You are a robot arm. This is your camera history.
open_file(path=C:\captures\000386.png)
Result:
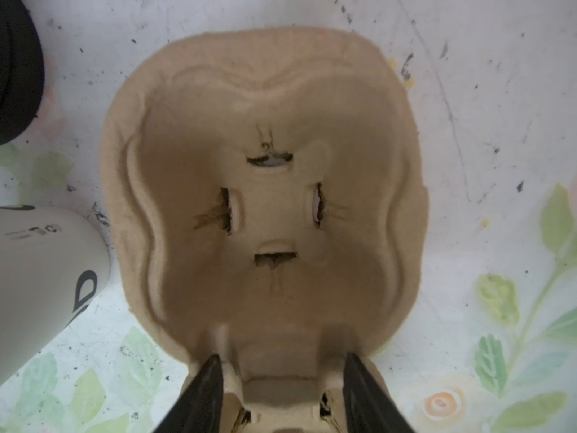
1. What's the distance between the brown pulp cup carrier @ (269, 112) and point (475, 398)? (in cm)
I get 22.7 cm.
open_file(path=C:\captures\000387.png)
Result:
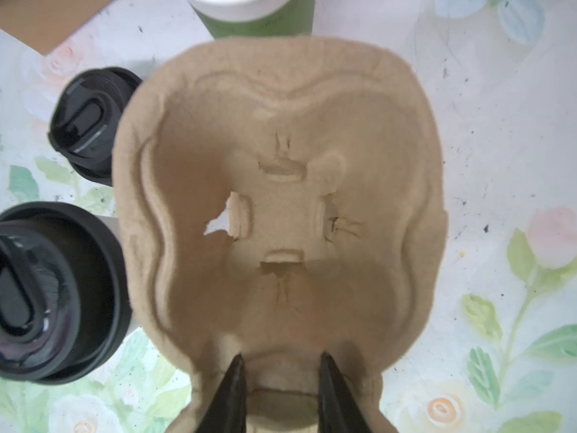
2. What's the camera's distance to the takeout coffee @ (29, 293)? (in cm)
It's roughly 10.7 cm from the lens.
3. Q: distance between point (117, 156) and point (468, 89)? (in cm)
The distance is about 25.4 cm.
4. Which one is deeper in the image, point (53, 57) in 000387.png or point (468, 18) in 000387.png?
Point (53, 57) in 000387.png, it's more distant.
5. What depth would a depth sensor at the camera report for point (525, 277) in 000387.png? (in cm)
I'd say 19.9 cm.
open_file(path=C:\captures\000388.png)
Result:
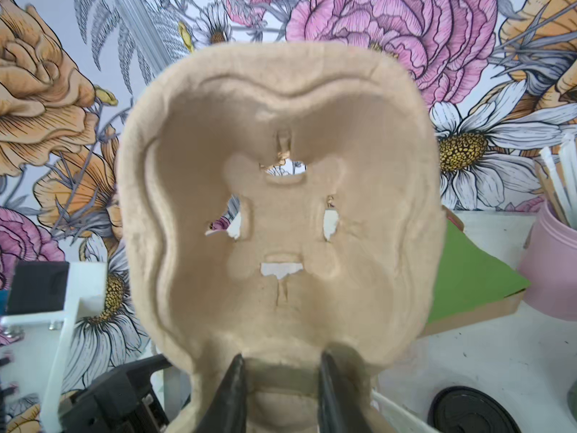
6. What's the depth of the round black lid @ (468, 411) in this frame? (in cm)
Roughly 28.4 cm from the viewpoint.
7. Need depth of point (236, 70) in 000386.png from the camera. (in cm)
I'd estimate 7.2 cm.
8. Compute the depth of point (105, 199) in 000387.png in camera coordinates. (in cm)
24.0 cm or so.
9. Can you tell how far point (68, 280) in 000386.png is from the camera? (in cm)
It's about 11.7 cm away.
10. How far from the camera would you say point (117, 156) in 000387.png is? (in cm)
That's 7.3 cm.
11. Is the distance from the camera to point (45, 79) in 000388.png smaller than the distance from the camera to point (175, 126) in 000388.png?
no
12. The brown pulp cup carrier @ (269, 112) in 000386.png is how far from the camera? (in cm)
Depth: 8.1 cm.
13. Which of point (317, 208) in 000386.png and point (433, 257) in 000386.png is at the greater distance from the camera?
Point (433, 257) in 000386.png, by depth.
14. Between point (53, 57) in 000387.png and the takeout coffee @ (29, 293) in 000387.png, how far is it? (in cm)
approx 26.0 cm
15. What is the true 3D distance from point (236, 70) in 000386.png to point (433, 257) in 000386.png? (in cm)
I'd say 14.7 cm.
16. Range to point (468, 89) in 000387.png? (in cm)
Around 20.8 cm.
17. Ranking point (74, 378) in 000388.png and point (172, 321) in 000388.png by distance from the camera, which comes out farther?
Point (74, 378) in 000388.png is more distant.
